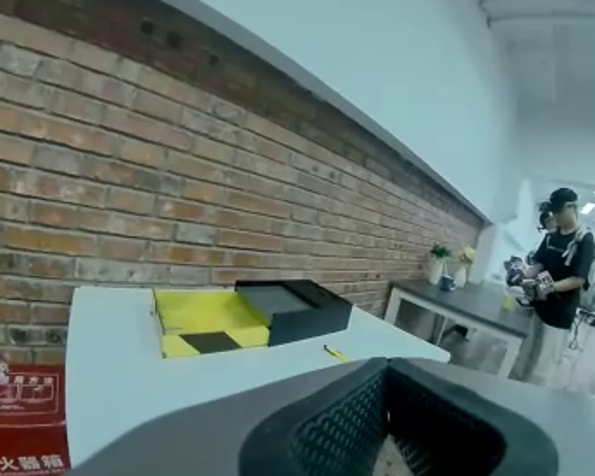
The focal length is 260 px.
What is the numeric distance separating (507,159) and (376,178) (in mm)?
2361

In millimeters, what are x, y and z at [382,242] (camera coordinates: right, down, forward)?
(433, 24, 1306)

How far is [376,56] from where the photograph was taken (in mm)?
785

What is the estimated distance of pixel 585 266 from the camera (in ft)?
2.98

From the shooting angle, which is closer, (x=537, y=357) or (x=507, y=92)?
(x=537, y=357)

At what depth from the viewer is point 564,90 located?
66.81 inches

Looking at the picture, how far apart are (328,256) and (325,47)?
0.76 metres

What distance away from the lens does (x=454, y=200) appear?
1.79m

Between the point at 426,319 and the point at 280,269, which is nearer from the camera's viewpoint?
the point at 280,269

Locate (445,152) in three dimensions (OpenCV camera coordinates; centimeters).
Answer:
(80.4, -49.1, 124.9)

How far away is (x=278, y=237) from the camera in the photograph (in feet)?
3.02

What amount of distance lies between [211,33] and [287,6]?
0.21 m

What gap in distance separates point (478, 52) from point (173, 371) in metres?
2.23

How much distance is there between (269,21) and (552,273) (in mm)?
1893

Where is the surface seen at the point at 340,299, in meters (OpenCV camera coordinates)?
(0.114, 0.171, 0.712)

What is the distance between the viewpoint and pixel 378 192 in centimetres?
118.8

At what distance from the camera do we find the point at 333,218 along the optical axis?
41.63 inches

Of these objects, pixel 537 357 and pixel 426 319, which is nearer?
pixel 537 357

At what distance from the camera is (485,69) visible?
1.39 meters

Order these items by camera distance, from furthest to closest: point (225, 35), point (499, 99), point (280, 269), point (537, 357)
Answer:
point (499, 99) → point (537, 357) → point (280, 269) → point (225, 35)

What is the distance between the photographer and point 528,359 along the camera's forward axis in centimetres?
121.0

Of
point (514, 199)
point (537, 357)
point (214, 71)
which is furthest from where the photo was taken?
point (514, 199)

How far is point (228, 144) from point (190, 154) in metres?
0.11
